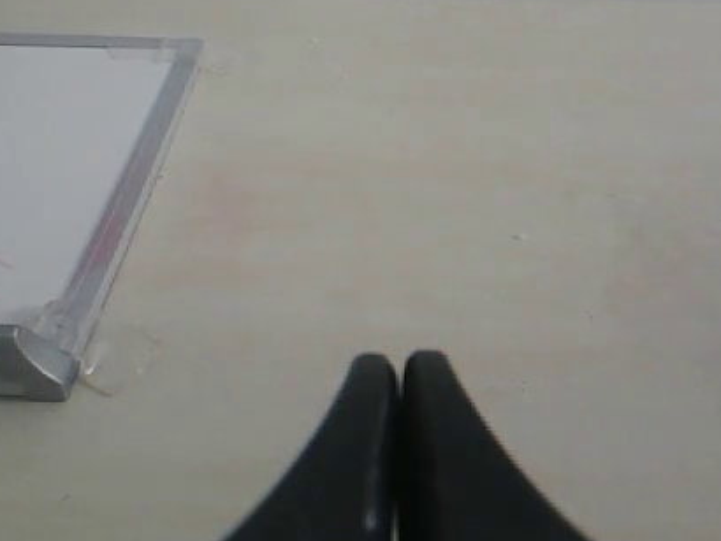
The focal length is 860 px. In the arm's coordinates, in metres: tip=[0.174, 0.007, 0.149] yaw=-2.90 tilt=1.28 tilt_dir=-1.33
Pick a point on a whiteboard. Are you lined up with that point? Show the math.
Whiteboard: pixel (6, 185)
Going straight down, the gripper lands: below the picture
Error right in the picture ≈ -0.192 m
Error up in the picture ≈ 0.264 m
Picture right, in the arm's axes = (cos(yaw), sin(yaw)) = (cos(-2.90), sin(-2.90)) = (-0.971, -0.239)
Picture up, in the arm's axes = (-sin(yaw), cos(yaw)) = (0.239, -0.971)
Move = error right × picture right + error up × picture up = -0.192 × (-0.971, -0.239) + 0.264 × (0.239, -0.971) = (0.250, -0.210) m
New position = tip + move = (0.174, 0.007) + (0.250, -0.210) = (0.424, -0.203) m
Length of the move = √(0.250² + (-0.210)²) = 0.326 m
Lined up (within 0.02 m)? 0.326 ≥ 0.02, so no
